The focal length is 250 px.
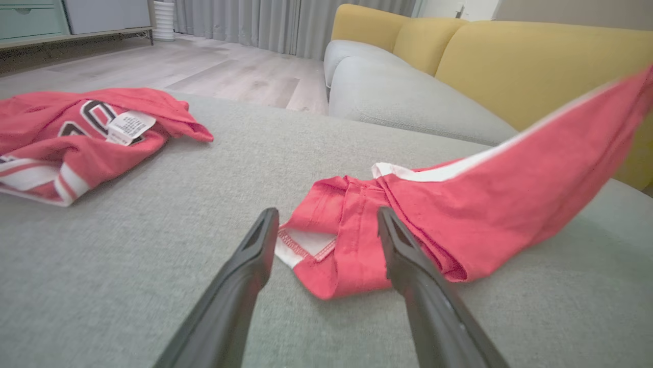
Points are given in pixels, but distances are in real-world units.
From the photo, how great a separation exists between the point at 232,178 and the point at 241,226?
0.061 metres

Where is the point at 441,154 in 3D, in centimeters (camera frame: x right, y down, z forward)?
(16.4, -5.8, 35.5)

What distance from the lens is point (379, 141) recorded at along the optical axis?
35.6 cm

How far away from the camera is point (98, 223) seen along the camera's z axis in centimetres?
17.0

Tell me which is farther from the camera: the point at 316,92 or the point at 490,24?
the point at 316,92

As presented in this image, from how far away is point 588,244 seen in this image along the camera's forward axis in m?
0.245

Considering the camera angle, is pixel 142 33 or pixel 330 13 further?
pixel 330 13

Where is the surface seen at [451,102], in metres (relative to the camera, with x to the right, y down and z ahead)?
(0.386, -0.286, 0.768)

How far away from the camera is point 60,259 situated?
0.147 metres

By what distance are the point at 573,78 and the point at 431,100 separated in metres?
0.386

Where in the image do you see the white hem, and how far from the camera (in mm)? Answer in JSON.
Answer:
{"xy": [306, 245], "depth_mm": 185}

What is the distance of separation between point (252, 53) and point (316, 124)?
3036 mm

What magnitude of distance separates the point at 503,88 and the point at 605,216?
822mm

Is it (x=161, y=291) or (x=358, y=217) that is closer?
(x=161, y=291)

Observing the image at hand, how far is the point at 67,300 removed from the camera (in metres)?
0.132

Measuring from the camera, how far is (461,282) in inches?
7.33

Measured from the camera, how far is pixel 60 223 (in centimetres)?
16.4

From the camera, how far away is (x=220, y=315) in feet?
0.201

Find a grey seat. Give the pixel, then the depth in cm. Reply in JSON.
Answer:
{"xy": [408, 97], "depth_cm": 72.5}
